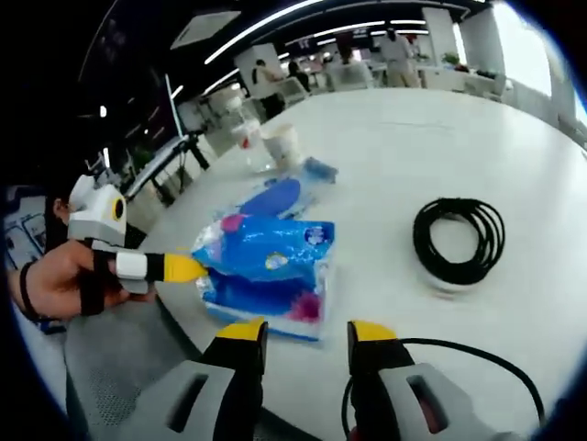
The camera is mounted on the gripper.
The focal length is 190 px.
Q1. i need the depth for the spot at <179, 334>
A1. 198 millimeters

Q2. i need the depth for the spot at <159, 124>
A2. 493 millimeters

Q3. i need the depth for the spot at <249, 100>
A3. 3129 millimeters

Q4. i need the depth for the spot at <424, 284>
A4. 151 millimeters

Q5. i need the depth for the spot at <422, 130>
A5. 340 millimeters

Q6. i need the depth for the spot at <262, 332>
A6. 90 millimeters

Q7. What is the distance between the camera and the spot at <163, 155>?
A7. 455 millimeters

Q8. Any idea how far the spot at <159, 124> is from the spot at <262, 332>?
A8. 788 millimeters

